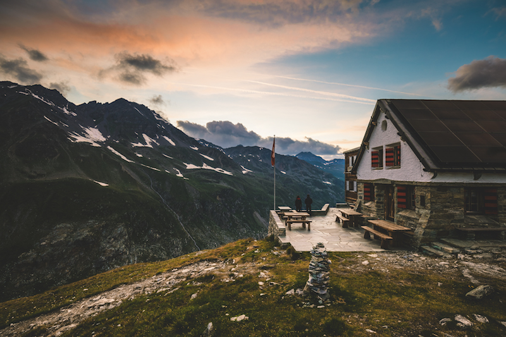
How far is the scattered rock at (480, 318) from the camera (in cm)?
550.4
